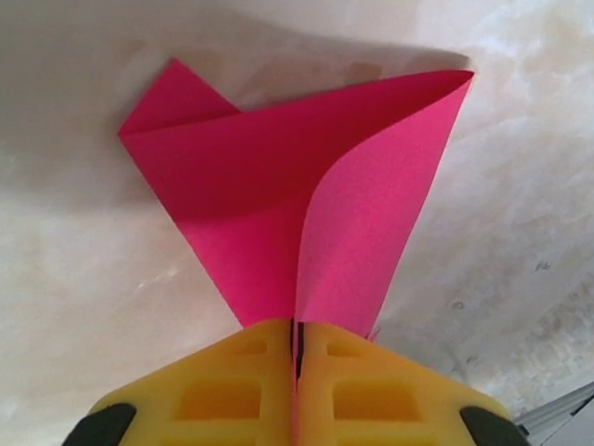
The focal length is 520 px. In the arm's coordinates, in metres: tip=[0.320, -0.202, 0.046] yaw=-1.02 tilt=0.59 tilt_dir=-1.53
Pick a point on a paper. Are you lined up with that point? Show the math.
Paper: pixel (302, 167)
Spot straight below the gripper: (249, 270)
Gap right in the image ≈ 0.013 m
Gap up in the image ≈ 0.021 m
Image right, in the arm's axes = (cos(yaw), sin(yaw)) = (cos(-1.02), sin(-1.02)) = (0.523, -0.852)
Image up, in the arm's axes = (-sin(yaw), cos(yaw)) = (0.852, 0.523)
Move = gap right × image right + gap up × image up = 0.013 × (0.523, -0.852) + 0.021 × (0.852, 0.523) = (0.025, 0.000) m
Target = tip + move = (0.320, -0.202) + (0.025, 0.000) = (0.345, -0.202) m
Length of the move = √(0.025² + 0.000²) = 0.025 m
Lined up (within 0.02 m)? 0.025 ≥ 0.02, so no
